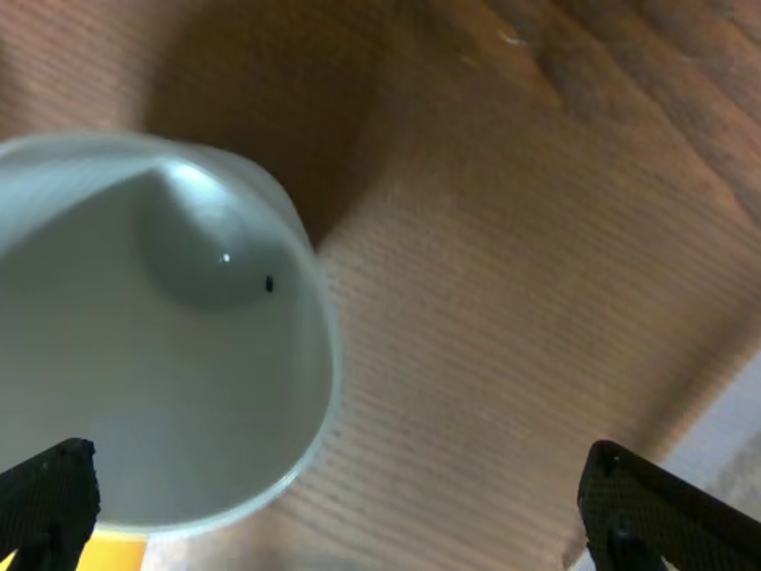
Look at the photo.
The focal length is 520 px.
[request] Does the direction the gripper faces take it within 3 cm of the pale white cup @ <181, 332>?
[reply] no
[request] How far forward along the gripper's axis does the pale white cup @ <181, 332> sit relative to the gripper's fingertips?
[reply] 6.1 cm along the approach axis.
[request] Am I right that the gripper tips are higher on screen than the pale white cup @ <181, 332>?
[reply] No.
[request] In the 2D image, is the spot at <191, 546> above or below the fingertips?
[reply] The spot at <191, 546> appears below the fingertips in the 2D image.
